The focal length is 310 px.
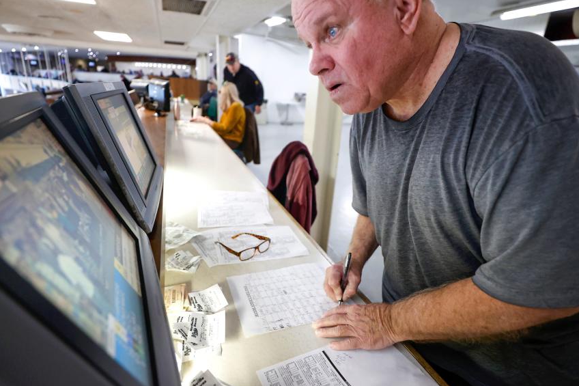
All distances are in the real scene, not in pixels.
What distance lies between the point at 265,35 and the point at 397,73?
10.7 meters

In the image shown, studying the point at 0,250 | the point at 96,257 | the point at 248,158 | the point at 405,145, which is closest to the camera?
the point at 0,250

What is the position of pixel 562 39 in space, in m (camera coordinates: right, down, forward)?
(4.98, -2.81, 5.73)

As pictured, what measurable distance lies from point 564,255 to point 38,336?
0.75 meters

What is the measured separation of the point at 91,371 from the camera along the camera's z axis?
24 cm

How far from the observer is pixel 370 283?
8.29ft

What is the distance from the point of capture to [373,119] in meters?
0.98

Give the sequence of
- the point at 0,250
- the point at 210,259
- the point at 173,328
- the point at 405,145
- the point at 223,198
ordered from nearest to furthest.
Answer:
the point at 0,250 → the point at 173,328 → the point at 405,145 → the point at 210,259 → the point at 223,198

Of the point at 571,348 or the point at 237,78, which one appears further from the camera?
the point at 237,78

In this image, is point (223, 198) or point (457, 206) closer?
point (457, 206)

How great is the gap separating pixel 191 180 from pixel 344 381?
1410 mm

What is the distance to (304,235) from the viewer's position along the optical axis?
1239 mm

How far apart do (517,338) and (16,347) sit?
3.19 feet

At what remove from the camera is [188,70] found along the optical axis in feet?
70.3

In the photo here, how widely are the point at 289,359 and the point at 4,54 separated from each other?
83.0 ft

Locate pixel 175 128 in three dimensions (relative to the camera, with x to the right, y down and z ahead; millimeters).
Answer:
(-1347, -766, 3632)

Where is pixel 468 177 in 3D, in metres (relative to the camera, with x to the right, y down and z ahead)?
(0.40, -0.03, 0.71)

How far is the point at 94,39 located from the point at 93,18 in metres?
5.05

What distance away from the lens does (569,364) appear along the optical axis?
2.56 feet

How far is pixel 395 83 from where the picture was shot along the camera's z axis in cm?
78

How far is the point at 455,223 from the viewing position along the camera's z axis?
0.77m

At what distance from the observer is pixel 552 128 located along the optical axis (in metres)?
0.57

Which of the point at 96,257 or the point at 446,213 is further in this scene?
the point at 446,213
